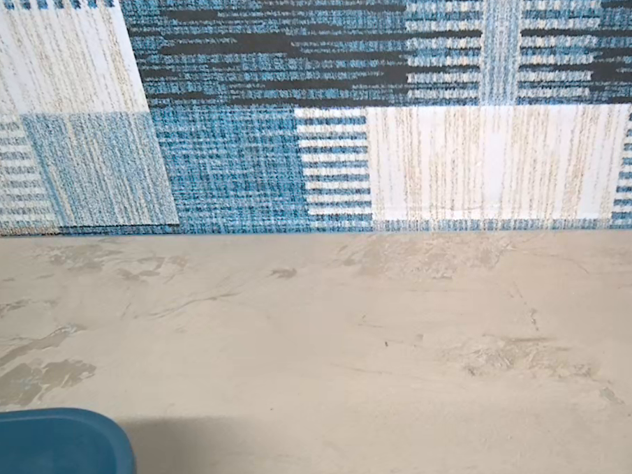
The distance between the lens and pixel (40, 87) is 0.535 m.
From the lens, pixel (76, 120) is about 0.542 m away.
Pixel (143, 331) appears at a camera distance of 0.385 m.
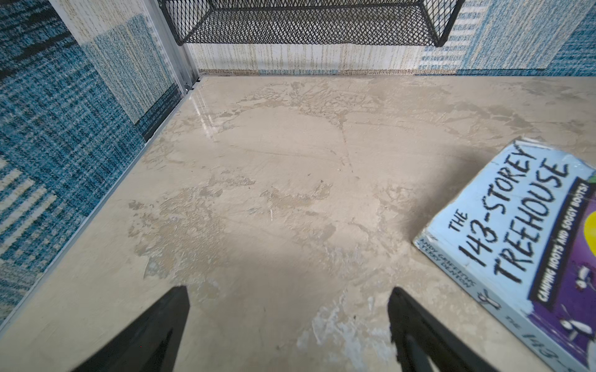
The distance between the lens and pixel (475, 65) is 0.357 m.
From the lens, pixel (389, 313) is about 0.096 m away.
Pixel (360, 148) appears at a camera distance of 0.248 m.
